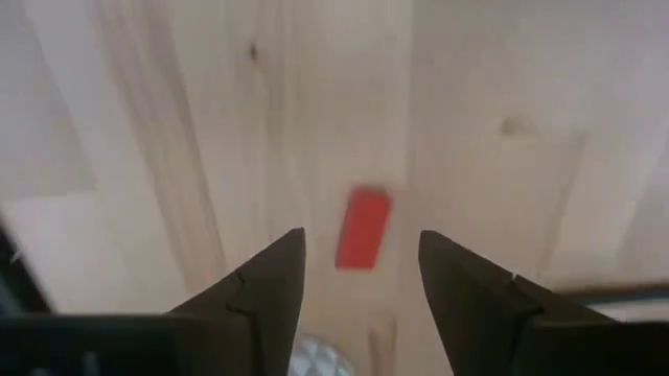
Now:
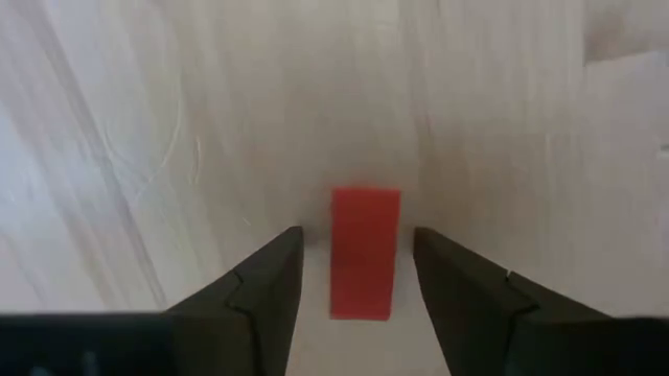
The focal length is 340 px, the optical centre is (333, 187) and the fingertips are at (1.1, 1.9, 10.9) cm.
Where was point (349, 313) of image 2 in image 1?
[347, 266]
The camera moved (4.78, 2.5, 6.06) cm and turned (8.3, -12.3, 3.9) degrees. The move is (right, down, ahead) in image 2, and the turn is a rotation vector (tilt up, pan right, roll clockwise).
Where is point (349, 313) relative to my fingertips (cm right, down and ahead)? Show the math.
In image 1: (347, 266)
Lens distortion: small
With the camera's turn undone = (347, 266) rotated by (-8.3, 12.3, -3.9) degrees = (432, 320)
Parallax in x = 432 - 349 = 83 px
Pixels from centre = 432 - 333 = 99 px
Depth = (focal length * move right - pixels from centre * move ahead) / parallax = (340 * 4.78 - 99 * 6.06) / 83 = (1625.2 - 599.94) / 83 = 1025.26 / 83 = 12.4 cm
Right of the camera = (x - centre x) * depth / focal length = (349 - 333) * 12.4 / 340 = 0.6 cm
Down from the camera = (y - centre y) * depth / focal length = (313 - 187) * 12.4 / 340 = 4.6 cm
Offset = (right, down, depth) - fingertips = (0.6, 4.6, 12.4) - (1.1, 1.9, 10.9) = (-0.5, 2.7, 1.5) cm
Is that point where the fingertips would close? no
